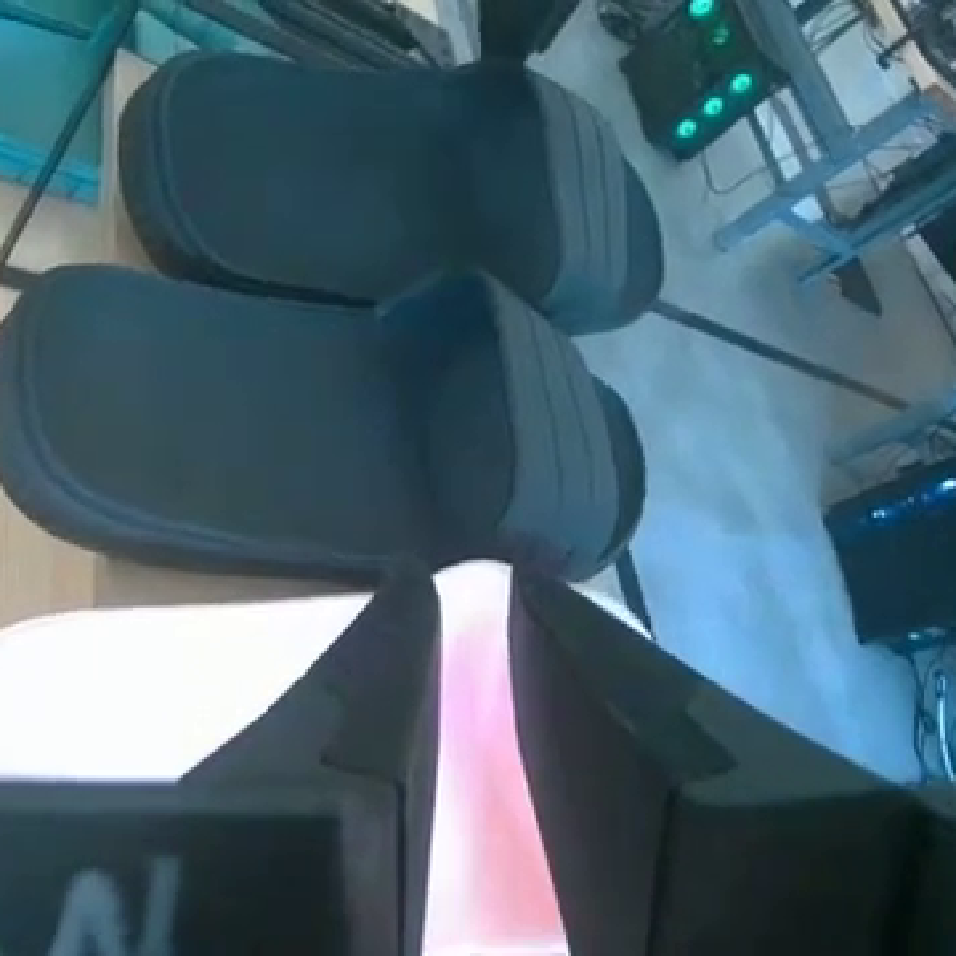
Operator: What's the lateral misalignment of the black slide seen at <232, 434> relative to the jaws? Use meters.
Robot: The arm's lateral step to align the jaws with the black slide seen at <232, 434> is 0.054 meters left.
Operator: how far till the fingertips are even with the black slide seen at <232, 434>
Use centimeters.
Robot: Projected onto the approach axis, the distance from the fingertips to the black slide seen at <232, 434> comes to 13.2 centimeters.
